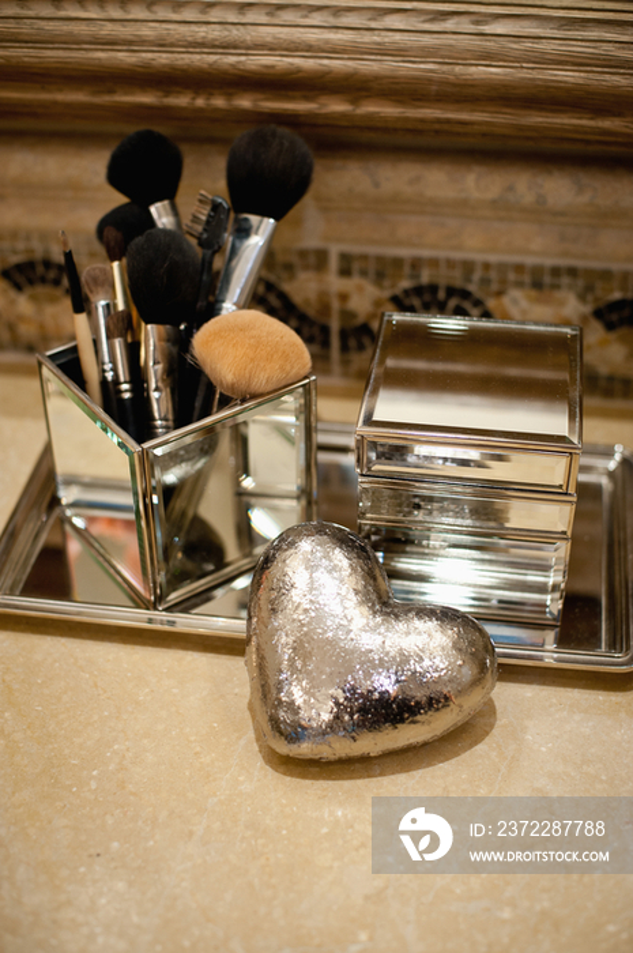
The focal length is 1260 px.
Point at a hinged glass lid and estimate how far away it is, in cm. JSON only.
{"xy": [475, 381], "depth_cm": 57.5}
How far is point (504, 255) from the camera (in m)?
0.698
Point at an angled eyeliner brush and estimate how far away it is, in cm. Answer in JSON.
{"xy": [82, 326], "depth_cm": 59.1}
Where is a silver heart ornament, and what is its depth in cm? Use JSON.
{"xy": [353, 652], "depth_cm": 50.5}
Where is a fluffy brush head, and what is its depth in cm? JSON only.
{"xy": [249, 353], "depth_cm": 55.3}
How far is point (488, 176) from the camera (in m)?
0.670
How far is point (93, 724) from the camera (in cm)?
54.0
